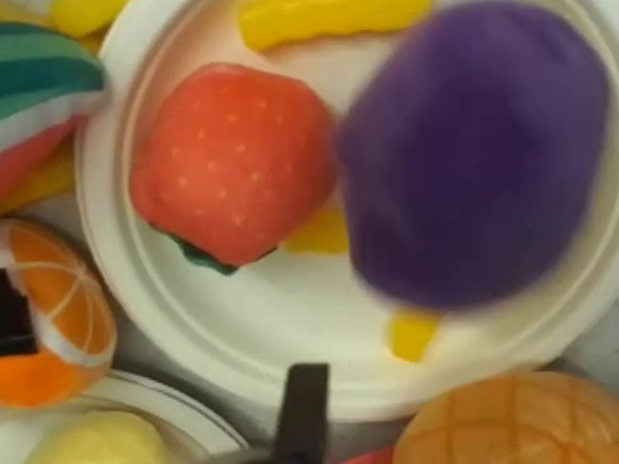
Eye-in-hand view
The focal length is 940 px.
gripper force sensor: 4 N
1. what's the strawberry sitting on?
The strawberry is on a white plate.
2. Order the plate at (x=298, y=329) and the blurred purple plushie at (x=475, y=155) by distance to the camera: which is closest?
The blurred purple plushie.
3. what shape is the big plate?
It's round with a raised rim.
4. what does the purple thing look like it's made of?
Soft plush fabric
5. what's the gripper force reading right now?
4 N
